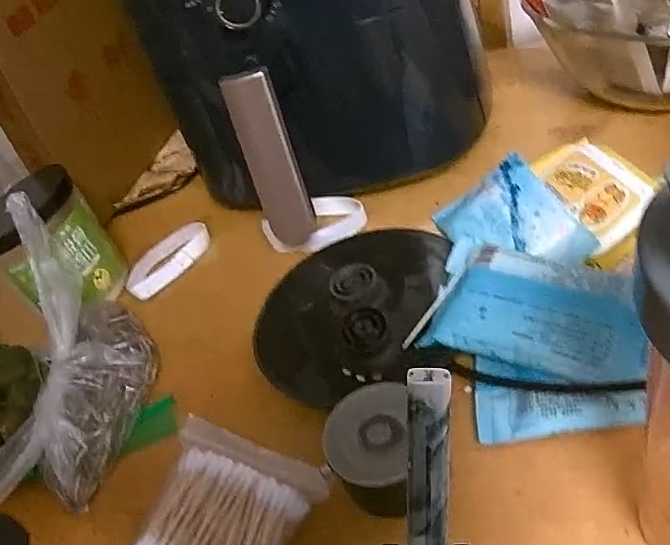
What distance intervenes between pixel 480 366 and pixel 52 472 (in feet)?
0.852

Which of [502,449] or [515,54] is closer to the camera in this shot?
[502,449]

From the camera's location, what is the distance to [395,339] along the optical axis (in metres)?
0.350

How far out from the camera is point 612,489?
264mm

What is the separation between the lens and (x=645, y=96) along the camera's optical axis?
480 millimetres

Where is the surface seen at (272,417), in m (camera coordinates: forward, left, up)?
(0.353, 0.037, -0.082)

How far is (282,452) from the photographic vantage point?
0.333 m

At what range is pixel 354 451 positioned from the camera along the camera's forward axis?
10.85 inches

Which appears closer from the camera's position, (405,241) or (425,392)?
(425,392)

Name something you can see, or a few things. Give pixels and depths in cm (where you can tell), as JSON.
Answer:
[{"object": "cardboard box", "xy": [26, 55]}, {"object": "thin marbled stick", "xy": [428, 461], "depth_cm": 10.4}, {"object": "dark air fryer", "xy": [314, 21]}, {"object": "glass bowl", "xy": [652, 38]}]

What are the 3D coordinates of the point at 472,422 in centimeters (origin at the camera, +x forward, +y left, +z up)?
(31.5, -7.1, -7.8)

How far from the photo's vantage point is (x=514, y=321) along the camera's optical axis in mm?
322

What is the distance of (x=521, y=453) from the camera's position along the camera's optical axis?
0.294 m

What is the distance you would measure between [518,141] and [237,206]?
0.765 feet

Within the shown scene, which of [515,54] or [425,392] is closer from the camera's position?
[425,392]

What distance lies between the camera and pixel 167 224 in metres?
0.533

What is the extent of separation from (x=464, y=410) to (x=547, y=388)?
4.7 cm

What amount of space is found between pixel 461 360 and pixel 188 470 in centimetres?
15.9
